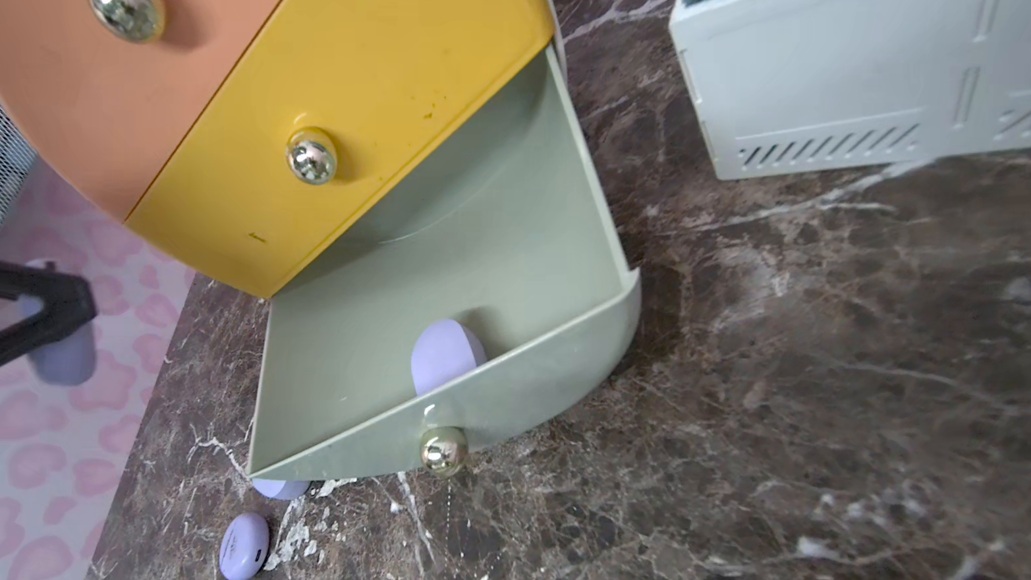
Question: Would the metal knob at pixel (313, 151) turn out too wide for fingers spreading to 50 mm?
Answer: No

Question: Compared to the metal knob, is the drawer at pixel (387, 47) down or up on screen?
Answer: up

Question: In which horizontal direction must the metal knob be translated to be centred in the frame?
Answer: right

